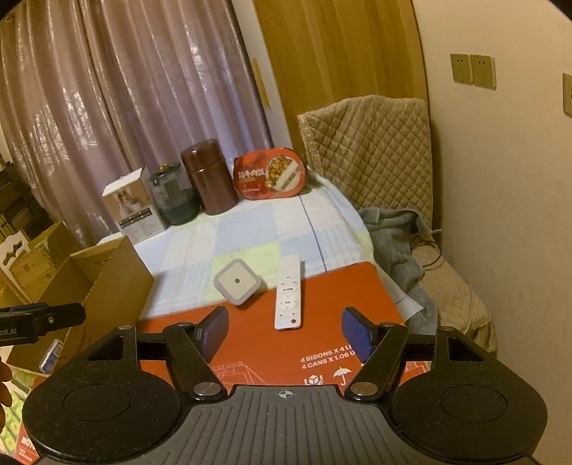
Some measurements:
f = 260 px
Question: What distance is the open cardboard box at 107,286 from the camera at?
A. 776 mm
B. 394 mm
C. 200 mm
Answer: B. 394 mm

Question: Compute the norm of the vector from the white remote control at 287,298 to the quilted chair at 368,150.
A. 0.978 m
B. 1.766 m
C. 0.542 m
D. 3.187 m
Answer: C. 0.542 m

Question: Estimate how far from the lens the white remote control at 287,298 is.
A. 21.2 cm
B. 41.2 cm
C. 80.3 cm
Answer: B. 41.2 cm

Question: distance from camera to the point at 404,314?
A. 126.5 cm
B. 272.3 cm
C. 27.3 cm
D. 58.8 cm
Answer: D. 58.8 cm

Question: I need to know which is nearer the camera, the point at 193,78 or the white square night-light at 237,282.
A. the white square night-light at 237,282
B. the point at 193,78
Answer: A. the white square night-light at 237,282

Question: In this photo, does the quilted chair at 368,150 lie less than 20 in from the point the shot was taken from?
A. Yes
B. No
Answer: B. No

